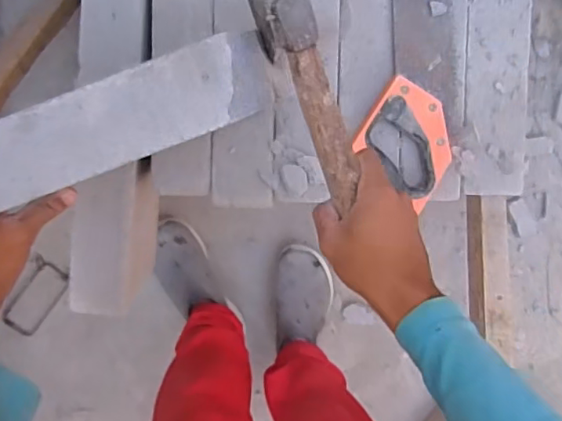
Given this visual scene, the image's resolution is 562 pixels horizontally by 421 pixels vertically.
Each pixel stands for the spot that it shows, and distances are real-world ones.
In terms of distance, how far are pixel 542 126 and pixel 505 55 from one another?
0.467 meters

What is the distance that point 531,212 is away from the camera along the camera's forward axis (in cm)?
106.2

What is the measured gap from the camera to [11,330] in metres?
1.070

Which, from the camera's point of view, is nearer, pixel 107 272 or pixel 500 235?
pixel 107 272

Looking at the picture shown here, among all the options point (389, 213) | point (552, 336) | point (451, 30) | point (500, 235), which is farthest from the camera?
point (552, 336)

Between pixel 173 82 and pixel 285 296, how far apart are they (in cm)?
67.6

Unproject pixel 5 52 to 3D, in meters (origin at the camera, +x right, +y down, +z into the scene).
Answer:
(-0.390, -0.223, 0.715)

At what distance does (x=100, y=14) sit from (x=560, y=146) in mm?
864

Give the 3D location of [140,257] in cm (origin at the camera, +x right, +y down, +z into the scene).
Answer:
(-18.6, 5.9, 72.1)

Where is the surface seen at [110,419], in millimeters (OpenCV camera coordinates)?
(-352, 416, 1167)

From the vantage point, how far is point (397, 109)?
0.622m

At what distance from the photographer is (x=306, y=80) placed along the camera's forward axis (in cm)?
43.2

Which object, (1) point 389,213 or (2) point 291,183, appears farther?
(2) point 291,183

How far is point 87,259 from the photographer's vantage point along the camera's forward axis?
26.29 inches

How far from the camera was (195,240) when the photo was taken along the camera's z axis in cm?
103.7

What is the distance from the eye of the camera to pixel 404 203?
45.0 centimetres

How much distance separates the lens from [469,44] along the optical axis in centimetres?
62.0

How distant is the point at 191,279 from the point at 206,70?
0.661 metres

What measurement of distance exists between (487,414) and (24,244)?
0.368 metres

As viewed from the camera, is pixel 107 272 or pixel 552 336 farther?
pixel 552 336

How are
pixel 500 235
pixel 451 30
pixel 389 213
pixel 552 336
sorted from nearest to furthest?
1. pixel 389 213
2. pixel 451 30
3. pixel 500 235
4. pixel 552 336

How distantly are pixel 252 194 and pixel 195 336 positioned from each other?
369 mm

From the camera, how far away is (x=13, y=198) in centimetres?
44.9
